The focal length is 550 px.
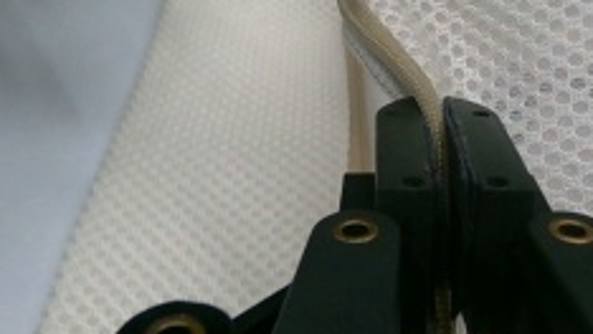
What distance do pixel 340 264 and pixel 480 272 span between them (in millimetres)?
23

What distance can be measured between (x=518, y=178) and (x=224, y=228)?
10.8 cm

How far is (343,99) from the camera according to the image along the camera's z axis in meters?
0.194

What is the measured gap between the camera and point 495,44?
0.160m

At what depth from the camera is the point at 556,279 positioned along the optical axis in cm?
6.0

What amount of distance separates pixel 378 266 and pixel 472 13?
11.9 cm

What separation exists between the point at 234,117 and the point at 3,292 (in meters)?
0.081

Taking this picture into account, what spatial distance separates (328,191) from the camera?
0.563 feet

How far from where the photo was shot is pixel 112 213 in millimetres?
175

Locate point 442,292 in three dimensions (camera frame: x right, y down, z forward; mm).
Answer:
(23, 20, 85)

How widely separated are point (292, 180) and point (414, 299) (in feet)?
0.330

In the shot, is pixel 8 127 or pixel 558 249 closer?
pixel 558 249

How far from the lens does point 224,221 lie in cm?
17.0

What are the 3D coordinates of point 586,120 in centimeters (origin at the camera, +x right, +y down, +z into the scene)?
(8.7, -1.4, 15.4)

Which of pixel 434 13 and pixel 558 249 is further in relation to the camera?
pixel 434 13

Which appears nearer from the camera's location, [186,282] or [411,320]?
[411,320]

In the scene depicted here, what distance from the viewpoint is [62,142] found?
0.628 ft

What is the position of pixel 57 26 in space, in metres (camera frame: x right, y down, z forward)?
(-0.091, -0.055, 0.225)

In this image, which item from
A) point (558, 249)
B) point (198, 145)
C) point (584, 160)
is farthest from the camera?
point (198, 145)

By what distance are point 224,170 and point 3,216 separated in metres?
0.063

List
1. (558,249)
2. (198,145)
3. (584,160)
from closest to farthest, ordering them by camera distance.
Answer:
(558,249), (584,160), (198,145)

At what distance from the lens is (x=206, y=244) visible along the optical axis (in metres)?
0.167

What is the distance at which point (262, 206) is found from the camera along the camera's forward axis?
17.1 centimetres
